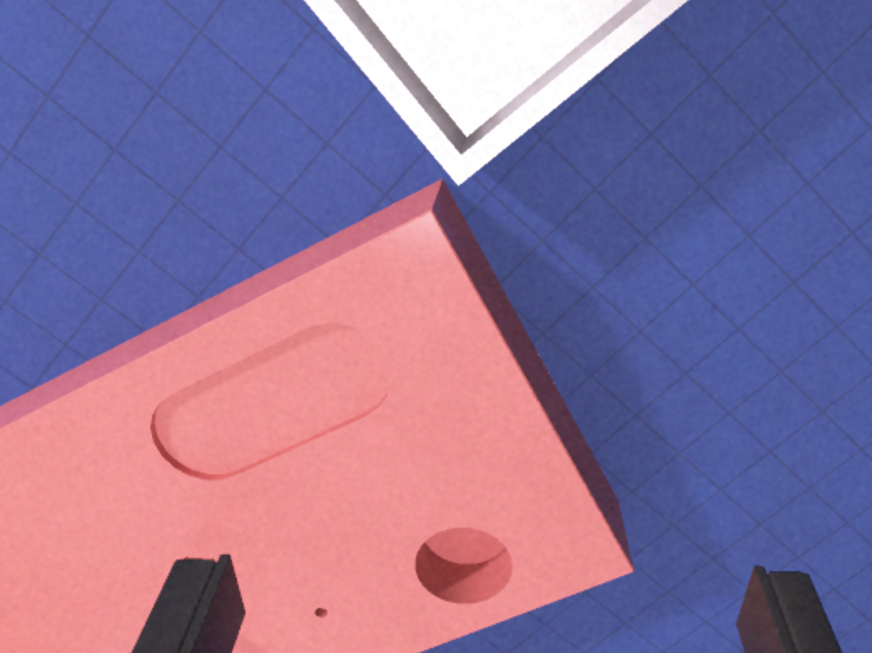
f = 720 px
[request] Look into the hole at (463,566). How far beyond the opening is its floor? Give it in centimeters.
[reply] Roughly 1.9cm.
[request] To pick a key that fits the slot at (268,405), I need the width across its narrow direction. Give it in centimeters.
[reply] Roughly 3.2cm.
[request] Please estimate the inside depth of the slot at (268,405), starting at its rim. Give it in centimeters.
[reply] Roughly 0.3cm.
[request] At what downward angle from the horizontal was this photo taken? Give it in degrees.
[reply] Roughly 65 deg.
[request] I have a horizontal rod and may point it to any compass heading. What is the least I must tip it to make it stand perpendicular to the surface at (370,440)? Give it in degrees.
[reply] Roughly 90 deg.
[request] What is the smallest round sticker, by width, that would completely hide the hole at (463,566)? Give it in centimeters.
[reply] Roughly 3.2cm.
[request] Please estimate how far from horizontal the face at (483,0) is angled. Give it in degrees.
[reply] Roughly 0 deg.
